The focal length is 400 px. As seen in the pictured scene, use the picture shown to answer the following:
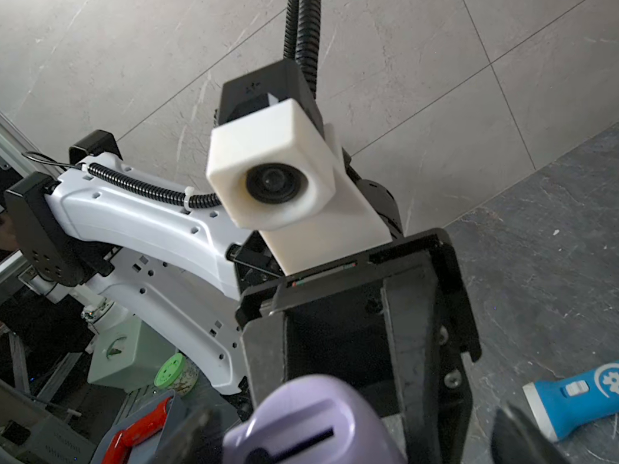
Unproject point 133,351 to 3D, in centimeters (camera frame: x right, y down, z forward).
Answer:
(-34.9, 22.4, 89.3)

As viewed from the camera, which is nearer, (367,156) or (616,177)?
(616,177)

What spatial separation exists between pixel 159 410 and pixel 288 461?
2.488 ft

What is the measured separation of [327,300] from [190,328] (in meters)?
0.340

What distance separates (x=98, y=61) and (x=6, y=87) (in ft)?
0.507

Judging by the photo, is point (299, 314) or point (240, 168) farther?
point (299, 314)

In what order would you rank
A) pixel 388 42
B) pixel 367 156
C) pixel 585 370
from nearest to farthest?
pixel 585 370, pixel 388 42, pixel 367 156

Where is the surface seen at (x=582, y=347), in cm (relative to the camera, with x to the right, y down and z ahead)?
(29.0, 11.4, 39.3)

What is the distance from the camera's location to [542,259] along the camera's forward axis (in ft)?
1.642

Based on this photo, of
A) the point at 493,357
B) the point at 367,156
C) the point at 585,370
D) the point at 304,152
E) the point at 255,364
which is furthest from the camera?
the point at 367,156

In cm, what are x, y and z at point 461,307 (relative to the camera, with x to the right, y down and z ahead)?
(6.4, 2.9, 16.1)

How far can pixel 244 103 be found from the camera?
134 millimetres

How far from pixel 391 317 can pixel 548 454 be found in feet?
0.228

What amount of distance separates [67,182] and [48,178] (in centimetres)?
1.7

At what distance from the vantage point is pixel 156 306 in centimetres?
45.1

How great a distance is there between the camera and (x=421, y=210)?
2.465 ft

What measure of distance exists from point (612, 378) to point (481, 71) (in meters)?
0.479

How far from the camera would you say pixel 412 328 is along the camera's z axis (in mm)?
134

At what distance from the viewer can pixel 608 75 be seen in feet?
1.995

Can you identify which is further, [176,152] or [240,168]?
[176,152]

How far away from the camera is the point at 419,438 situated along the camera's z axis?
0.114m

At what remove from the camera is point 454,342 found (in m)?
0.158

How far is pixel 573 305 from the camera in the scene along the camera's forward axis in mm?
428
